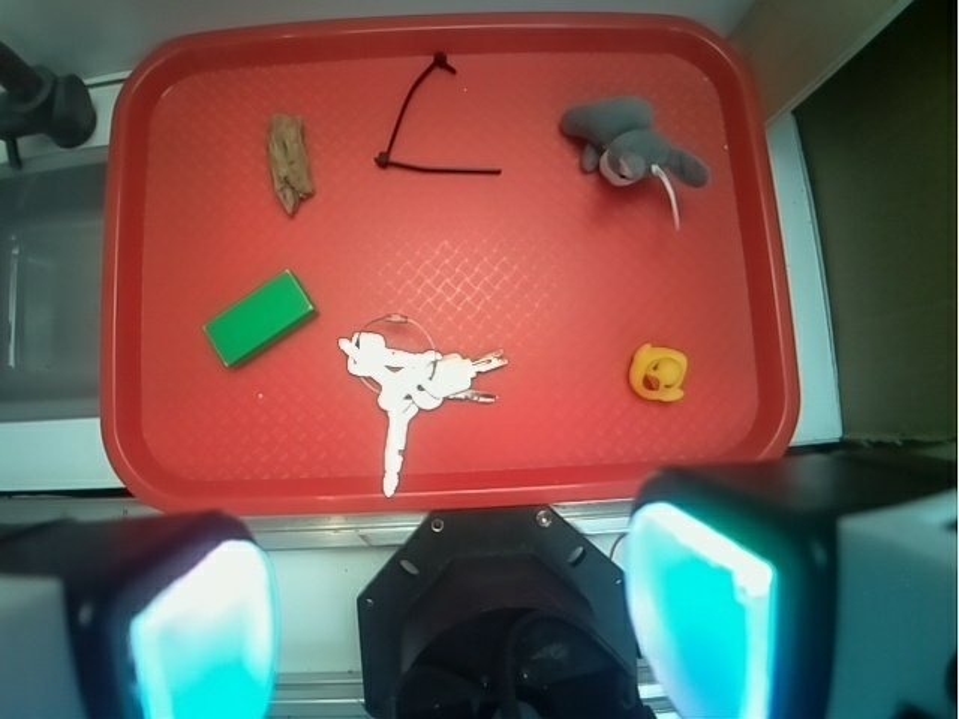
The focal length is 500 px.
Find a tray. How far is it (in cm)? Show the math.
Pixel: (544, 262)
Edges: (104, 278), (781, 247)
Span in pixels = sqrt((781 - 104)**2 + (278 - 247)**2) = 678 px
Actual span ~ 42.8 cm
Depth = focal length * actual span / span in pixels = 500 * 42.8 / 678 = 31.6 cm
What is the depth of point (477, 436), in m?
0.306
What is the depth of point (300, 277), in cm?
31.3
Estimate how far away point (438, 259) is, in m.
0.315
